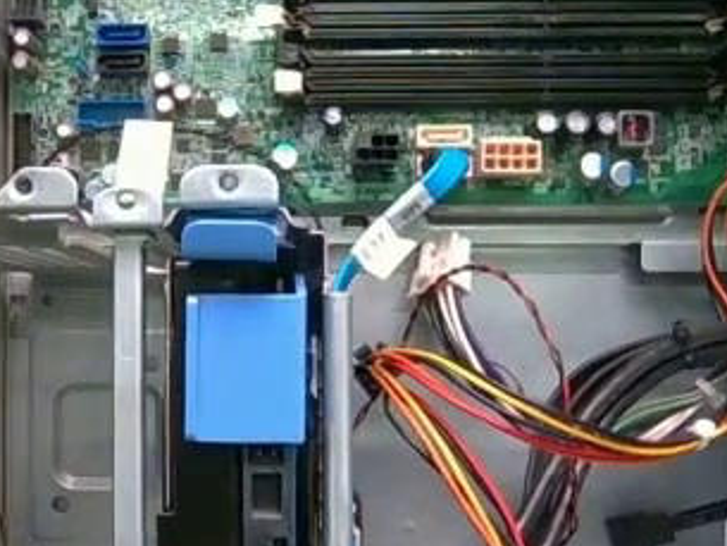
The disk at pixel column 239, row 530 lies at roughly 0.165 metres from the camera.
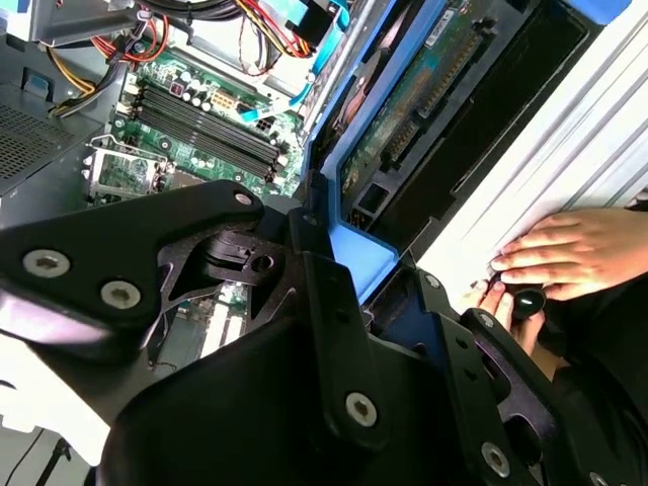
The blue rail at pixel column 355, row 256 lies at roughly 0.133 metres from the camera.
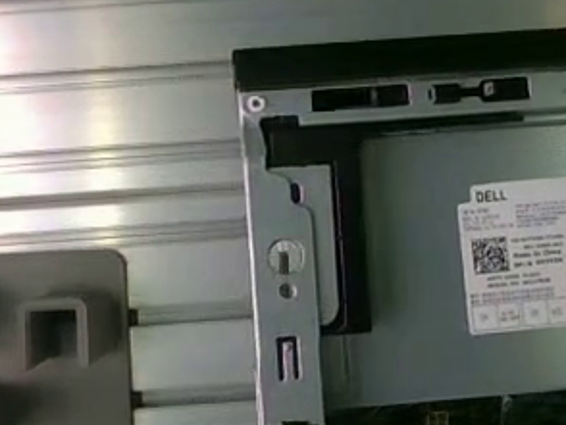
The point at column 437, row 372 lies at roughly 0.219 metres from the camera.
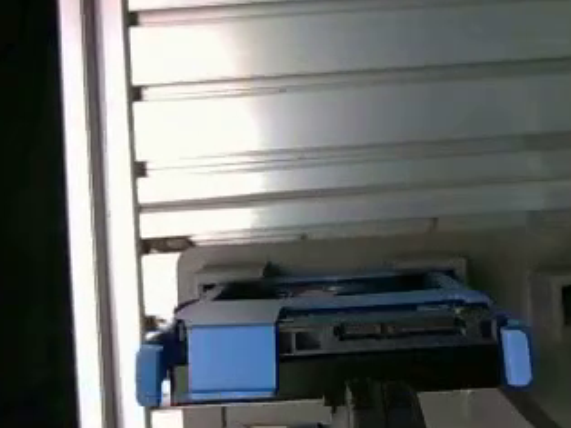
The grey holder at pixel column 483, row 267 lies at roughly 0.367 metres from the camera.
